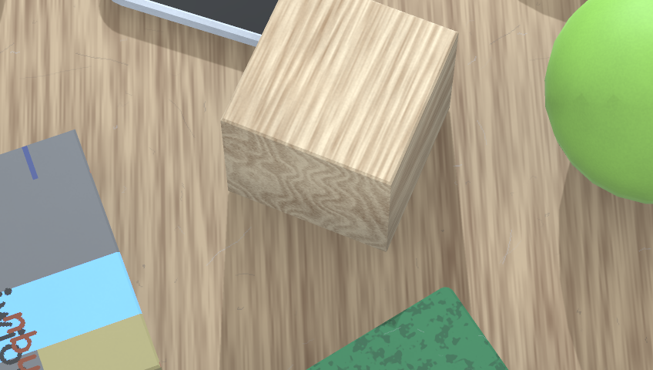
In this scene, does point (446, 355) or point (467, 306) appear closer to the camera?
point (446, 355)

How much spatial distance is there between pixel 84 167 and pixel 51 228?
0.076ft

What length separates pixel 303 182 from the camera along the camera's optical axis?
683mm

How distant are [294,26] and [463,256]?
9.7 centimetres

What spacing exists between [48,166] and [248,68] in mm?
74

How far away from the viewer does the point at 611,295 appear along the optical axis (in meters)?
0.703

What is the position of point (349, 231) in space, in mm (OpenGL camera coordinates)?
(8, -15, -705)

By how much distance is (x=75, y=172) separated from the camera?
0.688 metres

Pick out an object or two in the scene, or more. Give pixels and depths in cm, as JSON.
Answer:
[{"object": "cube", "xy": [339, 114], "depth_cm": 66.6}]

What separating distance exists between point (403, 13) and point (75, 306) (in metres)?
0.139

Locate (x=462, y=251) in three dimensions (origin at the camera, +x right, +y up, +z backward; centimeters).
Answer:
(4.5, -2.2, -70.9)

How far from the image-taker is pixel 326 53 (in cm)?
67.4

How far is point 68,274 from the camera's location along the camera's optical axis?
0.674 m

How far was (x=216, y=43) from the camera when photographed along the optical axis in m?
0.740

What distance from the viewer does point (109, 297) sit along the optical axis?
67.2 cm

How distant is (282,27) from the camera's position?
2.225ft
